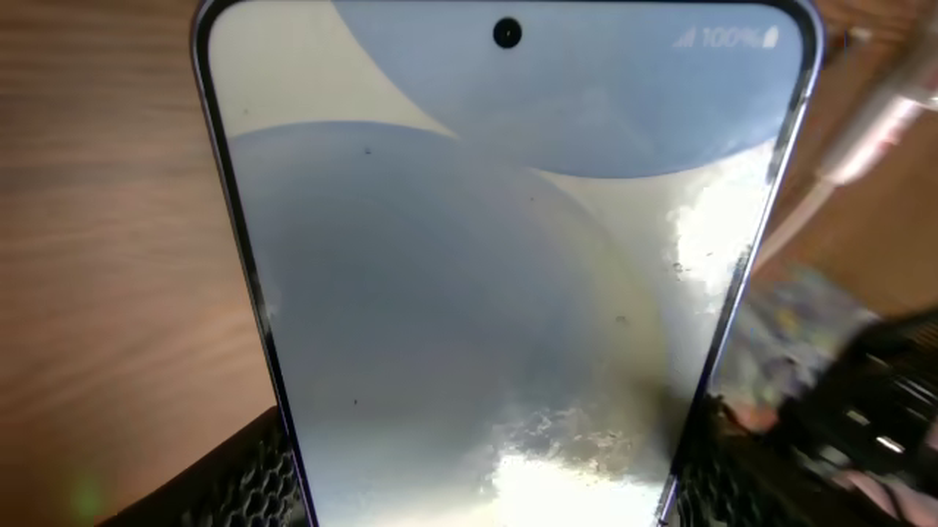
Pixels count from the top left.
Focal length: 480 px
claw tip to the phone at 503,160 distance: 5.7 centimeters.
